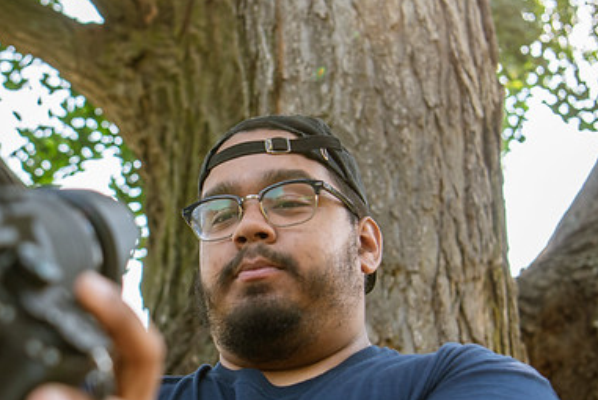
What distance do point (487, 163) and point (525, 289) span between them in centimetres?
58

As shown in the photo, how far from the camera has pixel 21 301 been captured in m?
0.86

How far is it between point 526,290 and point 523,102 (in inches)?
127

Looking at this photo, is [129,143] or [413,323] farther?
[129,143]

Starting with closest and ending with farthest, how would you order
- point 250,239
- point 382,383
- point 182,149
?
point 382,383 → point 250,239 → point 182,149

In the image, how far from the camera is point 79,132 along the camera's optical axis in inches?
224

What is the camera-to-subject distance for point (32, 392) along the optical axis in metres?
0.84

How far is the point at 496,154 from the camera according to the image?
10.7 ft

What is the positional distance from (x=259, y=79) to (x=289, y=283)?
1.16 meters

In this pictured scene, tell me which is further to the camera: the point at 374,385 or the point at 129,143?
the point at 129,143

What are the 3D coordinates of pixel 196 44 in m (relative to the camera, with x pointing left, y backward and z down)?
(0.49, -4.53, -0.74)

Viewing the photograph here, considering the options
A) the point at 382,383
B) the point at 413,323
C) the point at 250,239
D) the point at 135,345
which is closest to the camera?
the point at 135,345

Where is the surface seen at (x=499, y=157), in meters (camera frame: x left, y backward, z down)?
(-0.66, -3.27, -0.14)

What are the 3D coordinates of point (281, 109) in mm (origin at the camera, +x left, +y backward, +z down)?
(57, -3041, -288)

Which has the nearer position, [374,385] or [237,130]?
[374,385]

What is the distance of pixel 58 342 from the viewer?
86 cm

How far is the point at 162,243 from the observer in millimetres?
3825

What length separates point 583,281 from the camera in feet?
11.5

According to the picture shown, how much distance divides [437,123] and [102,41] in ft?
7.23

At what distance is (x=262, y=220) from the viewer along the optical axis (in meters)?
2.29

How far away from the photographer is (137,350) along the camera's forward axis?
0.91 meters

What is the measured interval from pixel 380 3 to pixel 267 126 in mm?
905

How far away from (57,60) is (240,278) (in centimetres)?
277
